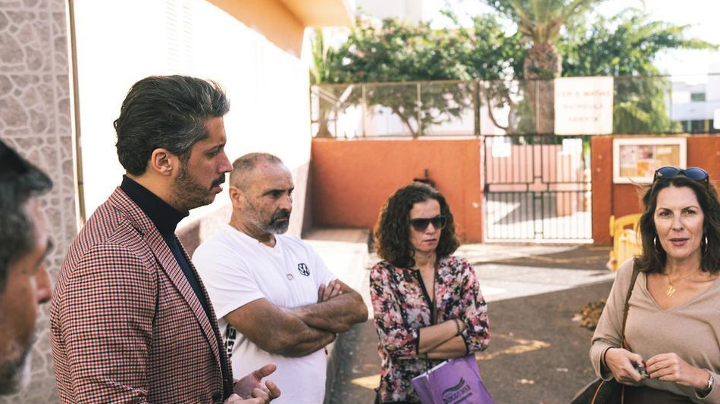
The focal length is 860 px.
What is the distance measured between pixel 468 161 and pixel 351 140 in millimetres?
2504

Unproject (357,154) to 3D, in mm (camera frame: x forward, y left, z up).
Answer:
(17523, 52, 964)

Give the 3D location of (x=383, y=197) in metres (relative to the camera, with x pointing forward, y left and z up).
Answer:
(17.23, -0.47, 0.08)

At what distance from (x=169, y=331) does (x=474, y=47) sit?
29.3 m

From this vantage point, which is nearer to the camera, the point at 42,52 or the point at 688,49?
the point at 42,52

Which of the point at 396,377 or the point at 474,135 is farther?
the point at 474,135

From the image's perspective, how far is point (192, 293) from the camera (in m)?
2.31

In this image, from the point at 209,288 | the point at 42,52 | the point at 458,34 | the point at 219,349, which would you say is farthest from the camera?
the point at 458,34

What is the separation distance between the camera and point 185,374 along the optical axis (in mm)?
2301

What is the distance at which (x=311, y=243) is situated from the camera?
48.0ft

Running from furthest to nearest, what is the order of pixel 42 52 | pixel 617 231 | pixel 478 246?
pixel 478 246
pixel 617 231
pixel 42 52

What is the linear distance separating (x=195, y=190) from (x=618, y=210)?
48.4ft

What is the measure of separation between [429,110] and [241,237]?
1433 cm

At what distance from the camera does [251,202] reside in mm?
3539

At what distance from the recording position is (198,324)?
7.55ft

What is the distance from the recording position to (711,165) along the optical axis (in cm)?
1611

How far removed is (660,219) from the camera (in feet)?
11.2

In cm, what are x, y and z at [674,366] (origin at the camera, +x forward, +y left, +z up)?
(303, -113, -59)

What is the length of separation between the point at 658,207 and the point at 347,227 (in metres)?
14.1

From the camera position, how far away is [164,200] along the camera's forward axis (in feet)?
7.88

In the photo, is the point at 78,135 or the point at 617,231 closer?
the point at 78,135

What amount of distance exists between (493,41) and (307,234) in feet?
54.9

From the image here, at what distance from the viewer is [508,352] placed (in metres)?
8.25
